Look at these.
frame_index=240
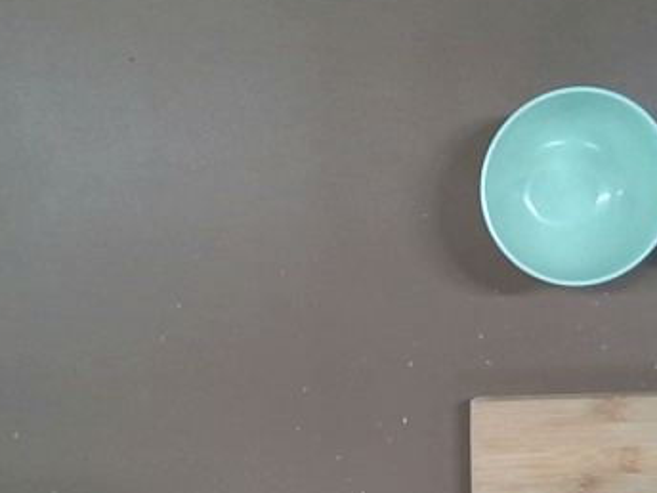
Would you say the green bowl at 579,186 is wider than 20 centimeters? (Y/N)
N
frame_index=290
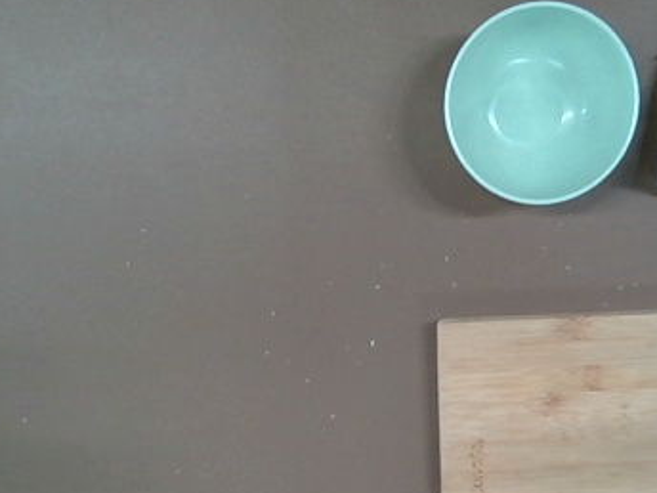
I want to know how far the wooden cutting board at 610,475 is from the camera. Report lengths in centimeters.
Roughly 54.7 centimeters
